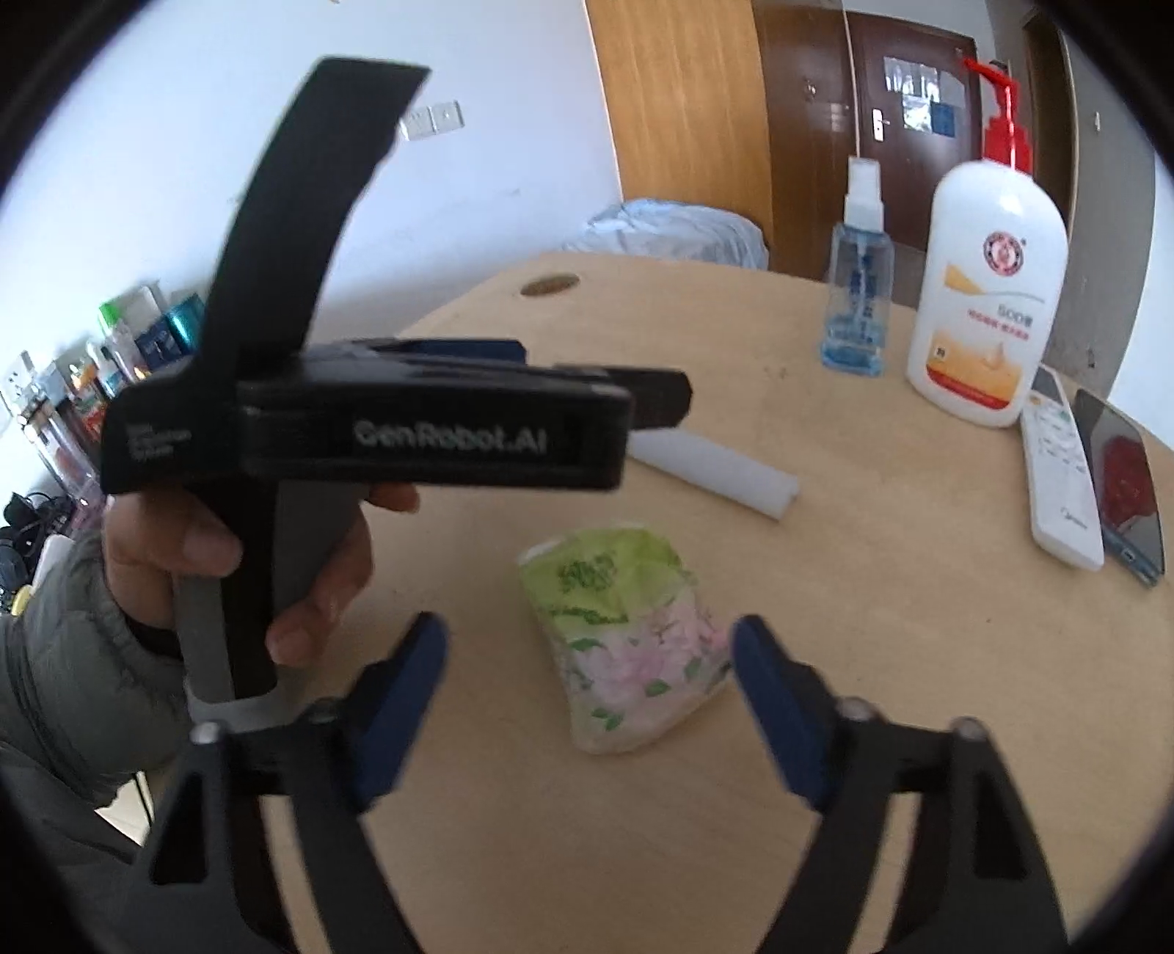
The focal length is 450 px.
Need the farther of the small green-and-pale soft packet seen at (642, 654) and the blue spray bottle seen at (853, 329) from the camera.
The blue spray bottle
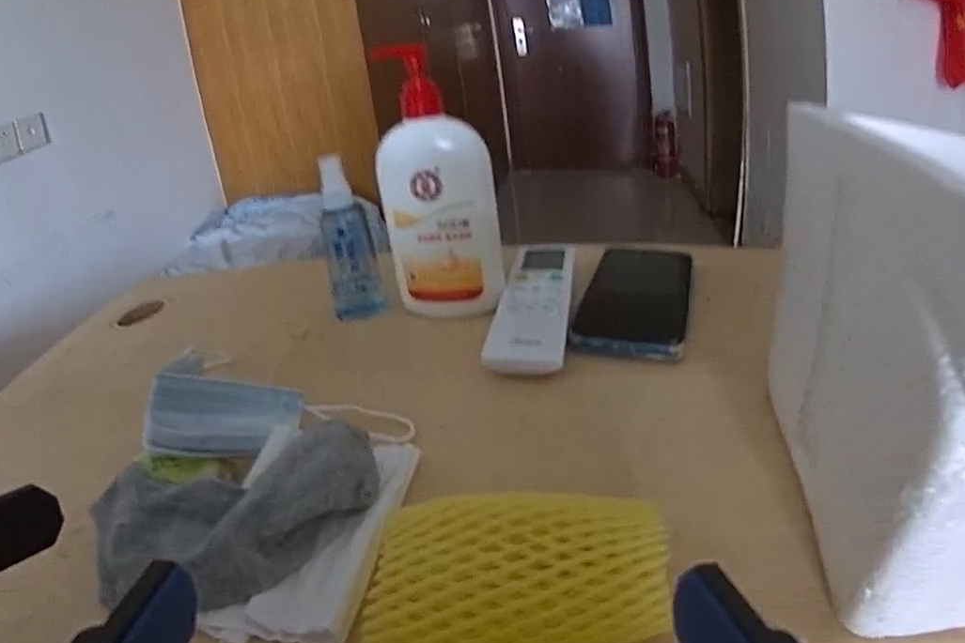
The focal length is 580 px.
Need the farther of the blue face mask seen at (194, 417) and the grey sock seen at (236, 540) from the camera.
The blue face mask
